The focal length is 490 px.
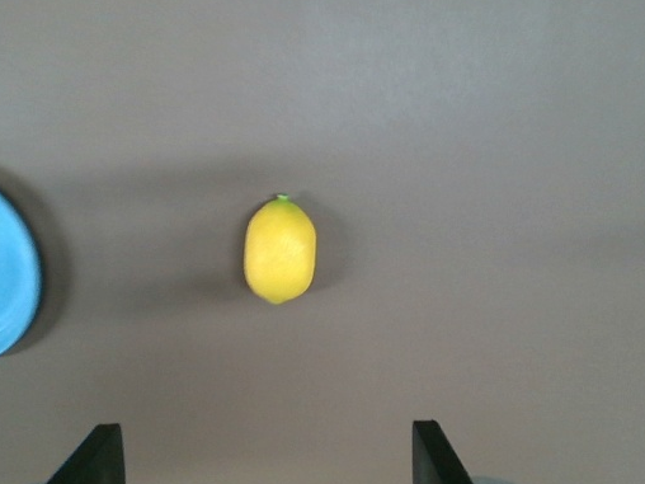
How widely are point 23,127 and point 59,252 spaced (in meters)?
0.115

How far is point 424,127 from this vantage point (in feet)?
1.423

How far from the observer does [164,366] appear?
1.572 feet

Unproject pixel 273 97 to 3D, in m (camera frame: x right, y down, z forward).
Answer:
(-0.042, -0.125, 0.423)

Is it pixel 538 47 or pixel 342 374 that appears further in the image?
pixel 342 374

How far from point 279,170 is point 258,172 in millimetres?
19

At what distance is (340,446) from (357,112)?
13.12 inches

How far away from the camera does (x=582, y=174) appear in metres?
0.447

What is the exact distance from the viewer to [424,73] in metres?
0.423

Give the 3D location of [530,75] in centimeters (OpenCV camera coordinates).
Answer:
(17.6, -14.2, 42.6)

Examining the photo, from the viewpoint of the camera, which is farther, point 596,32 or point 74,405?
point 74,405

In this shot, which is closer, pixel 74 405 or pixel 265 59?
pixel 265 59

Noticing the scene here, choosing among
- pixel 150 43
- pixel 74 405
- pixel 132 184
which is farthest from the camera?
pixel 74 405

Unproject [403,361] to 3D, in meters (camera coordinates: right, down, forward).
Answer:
(0.079, 0.118, 0.486)

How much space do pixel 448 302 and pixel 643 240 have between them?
0.611ft

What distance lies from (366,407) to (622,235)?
29.2 cm

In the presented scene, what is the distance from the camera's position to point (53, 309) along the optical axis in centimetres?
46.1

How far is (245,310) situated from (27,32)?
307 millimetres

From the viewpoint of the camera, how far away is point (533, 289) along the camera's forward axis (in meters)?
0.472

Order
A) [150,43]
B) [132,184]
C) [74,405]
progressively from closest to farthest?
[150,43] < [132,184] < [74,405]

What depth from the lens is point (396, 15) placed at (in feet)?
1.349

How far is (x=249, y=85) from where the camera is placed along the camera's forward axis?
1.379ft

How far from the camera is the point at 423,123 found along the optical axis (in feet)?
1.419
